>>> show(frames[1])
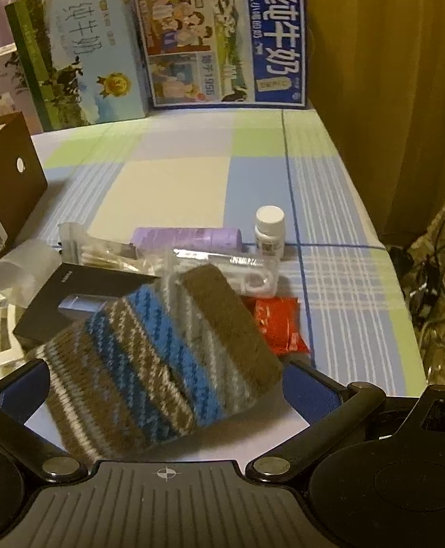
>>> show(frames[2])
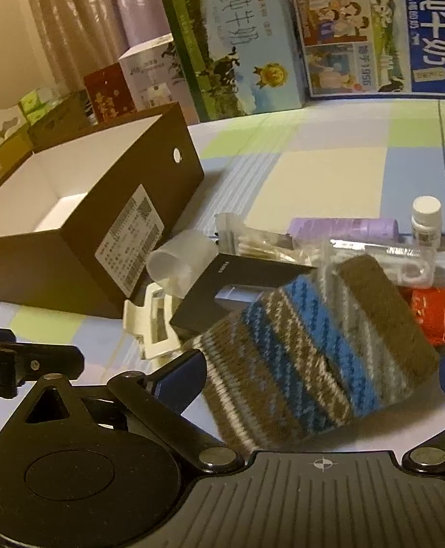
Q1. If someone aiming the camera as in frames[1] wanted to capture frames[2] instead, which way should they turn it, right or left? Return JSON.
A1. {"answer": "left"}

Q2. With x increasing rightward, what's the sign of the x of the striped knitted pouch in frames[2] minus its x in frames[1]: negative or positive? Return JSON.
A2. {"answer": "positive"}

